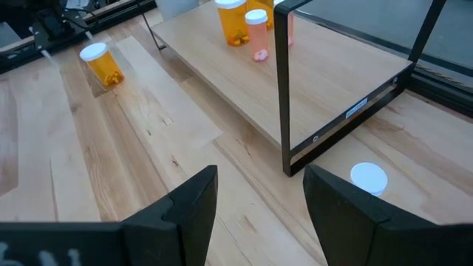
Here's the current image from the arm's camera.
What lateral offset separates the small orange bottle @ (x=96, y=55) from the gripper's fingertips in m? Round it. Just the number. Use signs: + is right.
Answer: -0.25
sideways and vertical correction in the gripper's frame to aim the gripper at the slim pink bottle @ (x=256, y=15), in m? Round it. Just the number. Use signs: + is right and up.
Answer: (0.01, 0.09)
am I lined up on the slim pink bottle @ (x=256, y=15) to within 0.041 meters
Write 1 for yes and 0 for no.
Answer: 0
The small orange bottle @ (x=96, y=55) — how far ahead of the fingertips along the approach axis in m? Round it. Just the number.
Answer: 0.32
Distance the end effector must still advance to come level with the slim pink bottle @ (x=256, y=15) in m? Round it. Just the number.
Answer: 0.23
